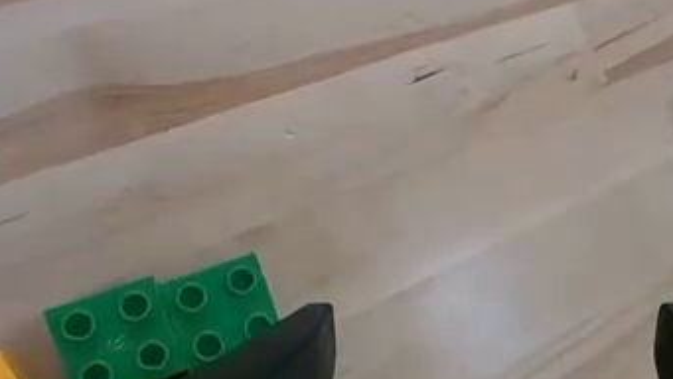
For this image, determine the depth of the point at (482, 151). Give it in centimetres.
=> Around 26.9 cm
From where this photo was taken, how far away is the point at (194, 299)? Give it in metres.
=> Around 0.214 m
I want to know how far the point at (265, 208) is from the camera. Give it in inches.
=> Around 9.7 in
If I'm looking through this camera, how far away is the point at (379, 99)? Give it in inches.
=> Around 10.4 in
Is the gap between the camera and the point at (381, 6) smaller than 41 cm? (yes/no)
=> Yes
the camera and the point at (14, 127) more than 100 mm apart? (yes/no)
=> Yes
